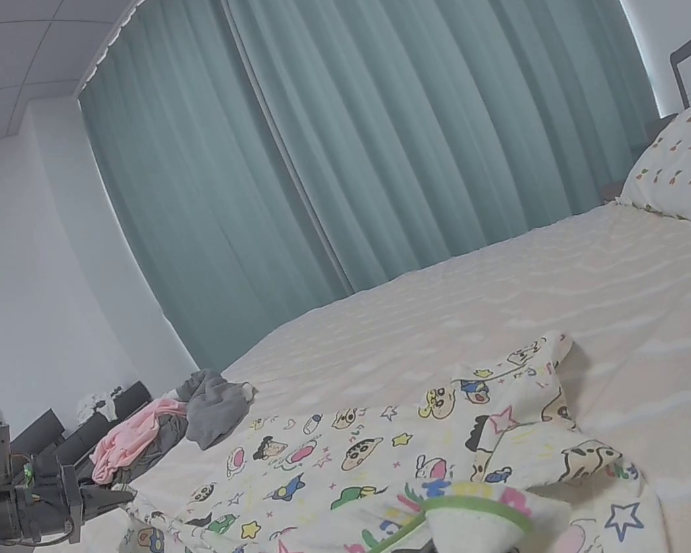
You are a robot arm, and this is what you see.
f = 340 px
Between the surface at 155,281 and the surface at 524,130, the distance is 258.7 cm.
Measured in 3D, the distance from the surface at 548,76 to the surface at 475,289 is 116.3 cm.
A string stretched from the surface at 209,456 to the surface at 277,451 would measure 22.6 cm.
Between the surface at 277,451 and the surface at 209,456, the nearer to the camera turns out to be the surface at 277,451.
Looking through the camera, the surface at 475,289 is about 72.7 cm away.
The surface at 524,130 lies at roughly 132.0 cm from the camera.
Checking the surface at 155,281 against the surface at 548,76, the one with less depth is the surface at 548,76.
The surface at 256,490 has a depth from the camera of 37.6 cm.
